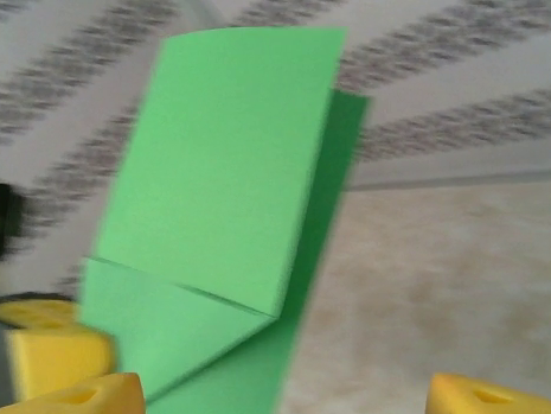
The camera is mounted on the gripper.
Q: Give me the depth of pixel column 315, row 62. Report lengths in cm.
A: About 16.5 centimeters from the camera.
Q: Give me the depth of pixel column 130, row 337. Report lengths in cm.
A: About 19.0 centimeters from the camera.
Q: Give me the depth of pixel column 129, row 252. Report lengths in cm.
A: About 19.5 centimeters from the camera.
